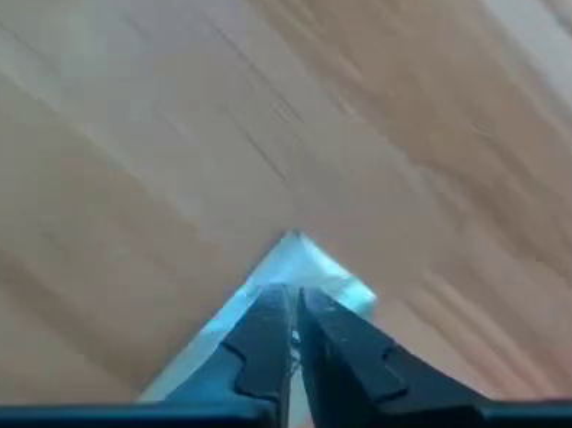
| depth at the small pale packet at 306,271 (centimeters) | 11.7 |
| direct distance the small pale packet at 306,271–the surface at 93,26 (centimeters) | 7.4 |
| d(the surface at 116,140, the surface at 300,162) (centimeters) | 4.2 |
